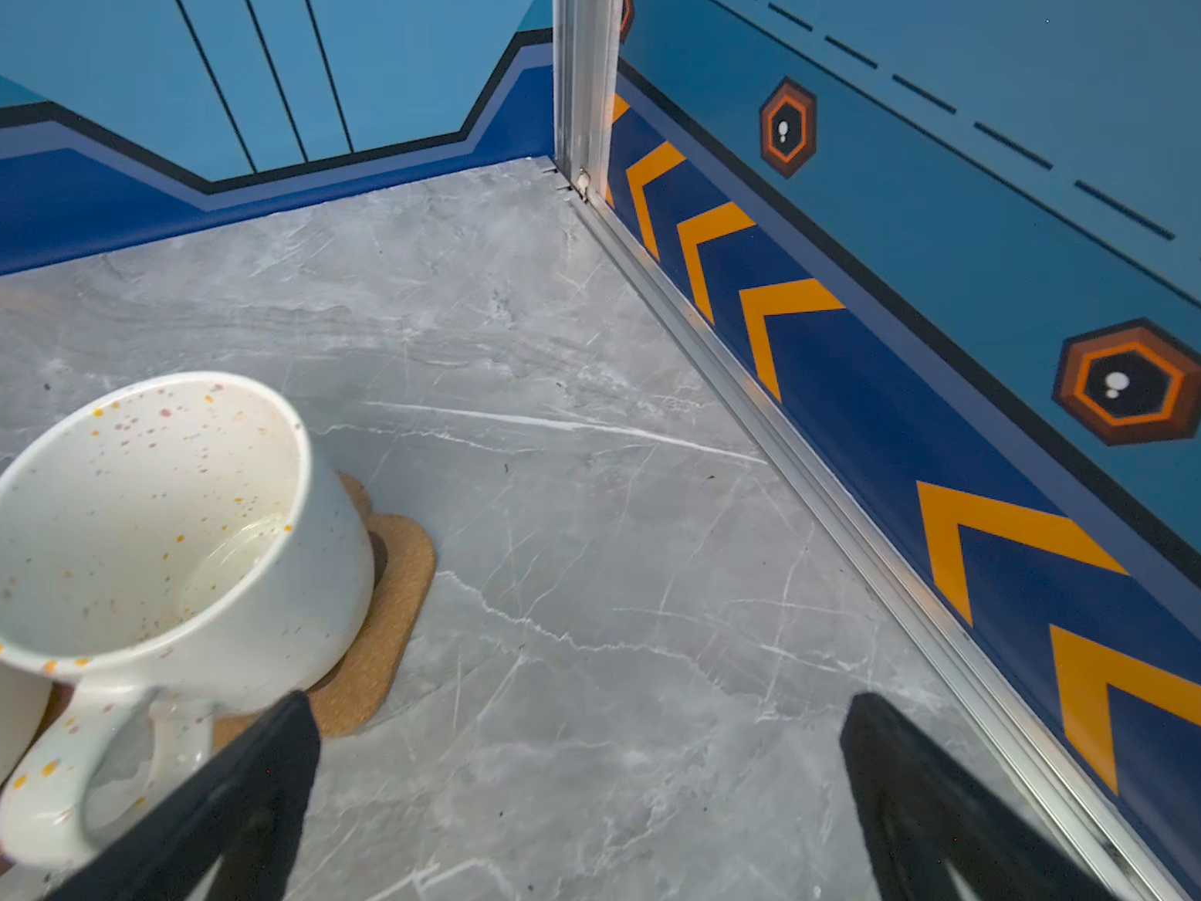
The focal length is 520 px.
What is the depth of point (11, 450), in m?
0.27
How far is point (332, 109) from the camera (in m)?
0.39
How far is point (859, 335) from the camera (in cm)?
29.8
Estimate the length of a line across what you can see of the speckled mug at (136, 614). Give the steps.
Real size ≈ 9.4 cm
Edges: (16, 460), (215, 715)
Size in pixels = √((215 − 16)² + (715 − 460)²) = 323 px
